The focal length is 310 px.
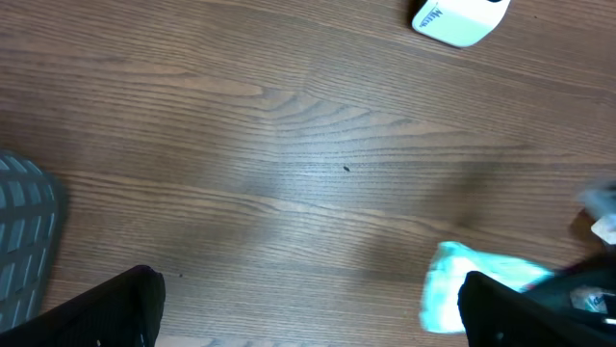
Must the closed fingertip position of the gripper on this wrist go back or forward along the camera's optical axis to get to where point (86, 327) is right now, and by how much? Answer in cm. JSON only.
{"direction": "back", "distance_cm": 2.9}

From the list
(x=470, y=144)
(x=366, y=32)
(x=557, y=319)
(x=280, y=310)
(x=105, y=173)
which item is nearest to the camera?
(x=557, y=319)

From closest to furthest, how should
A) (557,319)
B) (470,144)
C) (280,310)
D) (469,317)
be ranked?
(557,319), (469,317), (280,310), (470,144)

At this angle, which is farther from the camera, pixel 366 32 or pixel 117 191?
pixel 366 32

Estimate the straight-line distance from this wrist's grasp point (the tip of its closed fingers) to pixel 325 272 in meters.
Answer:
0.28

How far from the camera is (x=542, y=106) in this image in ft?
1.41

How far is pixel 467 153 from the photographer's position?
406 mm

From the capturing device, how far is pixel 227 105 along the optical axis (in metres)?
0.35

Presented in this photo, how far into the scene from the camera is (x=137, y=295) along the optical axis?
85 mm

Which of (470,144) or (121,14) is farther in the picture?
(470,144)

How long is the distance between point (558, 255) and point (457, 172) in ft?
0.65

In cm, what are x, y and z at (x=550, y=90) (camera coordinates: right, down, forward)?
(33.7, -11.9, 43.4)

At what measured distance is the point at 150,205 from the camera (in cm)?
33.0

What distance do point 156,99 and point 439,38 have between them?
0.34 m

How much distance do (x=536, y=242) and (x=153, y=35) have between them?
546 mm

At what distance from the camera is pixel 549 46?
434 mm

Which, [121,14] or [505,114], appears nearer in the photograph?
[121,14]

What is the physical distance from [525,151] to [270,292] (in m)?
0.38

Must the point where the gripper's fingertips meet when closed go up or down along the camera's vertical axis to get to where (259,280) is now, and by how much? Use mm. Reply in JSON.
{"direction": "down", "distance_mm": 86}

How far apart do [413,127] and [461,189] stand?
0.10 metres

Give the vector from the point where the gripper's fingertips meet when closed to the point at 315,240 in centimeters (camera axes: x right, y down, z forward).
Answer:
(0.7, 4.3, 26.9)

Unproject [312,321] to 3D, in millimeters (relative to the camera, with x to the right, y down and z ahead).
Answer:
(3, 171, 363)

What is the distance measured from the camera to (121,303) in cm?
7.8

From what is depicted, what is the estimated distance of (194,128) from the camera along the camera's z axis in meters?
0.34

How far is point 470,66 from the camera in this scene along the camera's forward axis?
0.41 metres

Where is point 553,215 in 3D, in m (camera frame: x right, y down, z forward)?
(0.341, 0.057, 0.433)

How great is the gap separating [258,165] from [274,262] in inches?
4.40
